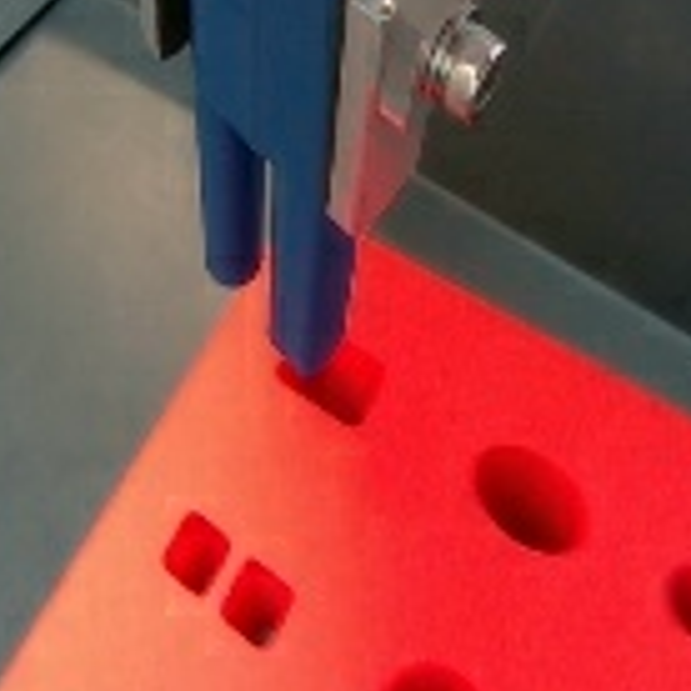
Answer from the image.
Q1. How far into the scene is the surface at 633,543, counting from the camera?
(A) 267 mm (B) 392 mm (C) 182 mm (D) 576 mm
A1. (A)

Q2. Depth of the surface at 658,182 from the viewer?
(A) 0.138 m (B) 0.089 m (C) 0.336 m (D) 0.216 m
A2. (C)

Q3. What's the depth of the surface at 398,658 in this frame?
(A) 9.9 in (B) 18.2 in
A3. (A)

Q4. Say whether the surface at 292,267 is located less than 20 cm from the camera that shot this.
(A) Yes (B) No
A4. (A)

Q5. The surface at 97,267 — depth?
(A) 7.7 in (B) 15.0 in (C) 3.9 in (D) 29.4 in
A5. (B)

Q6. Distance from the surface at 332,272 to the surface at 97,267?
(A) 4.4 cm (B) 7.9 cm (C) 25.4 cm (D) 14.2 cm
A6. (C)

